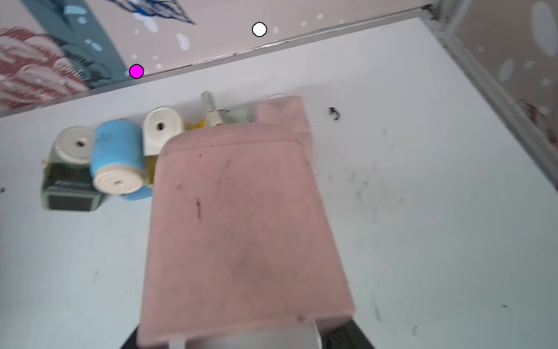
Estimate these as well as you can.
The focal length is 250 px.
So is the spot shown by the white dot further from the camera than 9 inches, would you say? Yes
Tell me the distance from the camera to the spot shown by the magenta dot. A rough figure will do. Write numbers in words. Seventeen inches
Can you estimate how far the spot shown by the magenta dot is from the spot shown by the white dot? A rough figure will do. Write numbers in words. Nine inches
